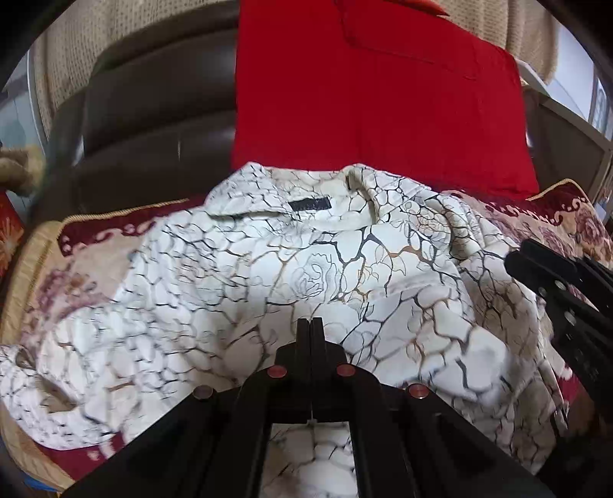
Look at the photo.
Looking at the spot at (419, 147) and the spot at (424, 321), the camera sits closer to the spot at (424, 321).
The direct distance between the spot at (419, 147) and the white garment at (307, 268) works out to 0.402m.
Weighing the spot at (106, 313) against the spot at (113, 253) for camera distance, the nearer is the spot at (106, 313).
